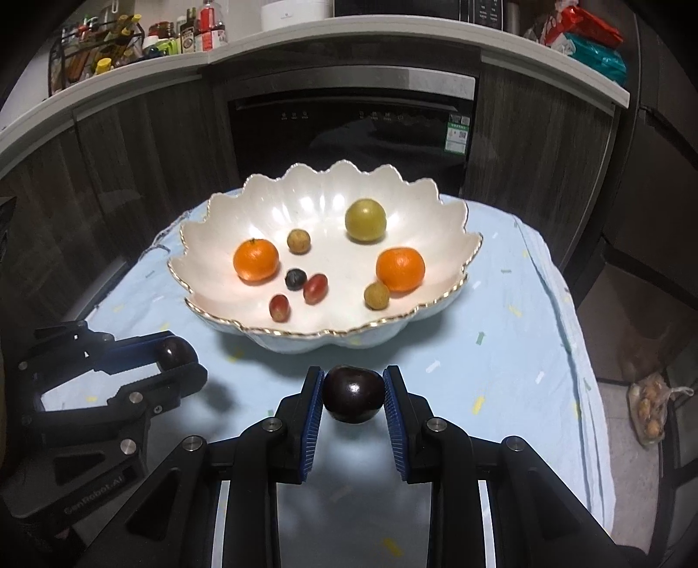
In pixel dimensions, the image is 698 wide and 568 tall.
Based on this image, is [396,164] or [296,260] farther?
[396,164]

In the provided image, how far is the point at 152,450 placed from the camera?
0.136 m

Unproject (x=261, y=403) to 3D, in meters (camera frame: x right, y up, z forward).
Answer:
(-0.066, -0.073, 0.175)

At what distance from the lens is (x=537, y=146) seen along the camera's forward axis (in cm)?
38.1

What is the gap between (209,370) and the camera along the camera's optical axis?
19.2cm

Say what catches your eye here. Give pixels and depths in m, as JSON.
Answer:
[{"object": "dark built-in oven", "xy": [349, 127], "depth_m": 0.492}, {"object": "dark grape", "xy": [295, 278], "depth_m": 0.240}, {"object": "light blue cloth", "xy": [501, 349], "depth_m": 0.200}]

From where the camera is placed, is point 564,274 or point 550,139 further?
point 564,274

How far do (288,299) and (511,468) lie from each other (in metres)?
0.216

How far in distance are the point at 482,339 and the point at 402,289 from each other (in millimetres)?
82

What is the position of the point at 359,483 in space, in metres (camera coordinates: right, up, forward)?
(0.004, -0.111, 0.137)

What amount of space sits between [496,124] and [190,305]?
1.878 ft

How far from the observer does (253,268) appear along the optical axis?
238 millimetres

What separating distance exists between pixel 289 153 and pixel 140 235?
0.401 meters

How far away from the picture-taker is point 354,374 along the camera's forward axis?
0.107m

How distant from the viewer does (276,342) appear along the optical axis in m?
0.147

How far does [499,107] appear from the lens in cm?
36.0

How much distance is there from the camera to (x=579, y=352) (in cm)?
18.5

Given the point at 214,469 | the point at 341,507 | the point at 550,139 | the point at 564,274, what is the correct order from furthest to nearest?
the point at 564,274 → the point at 550,139 → the point at 341,507 → the point at 214,469
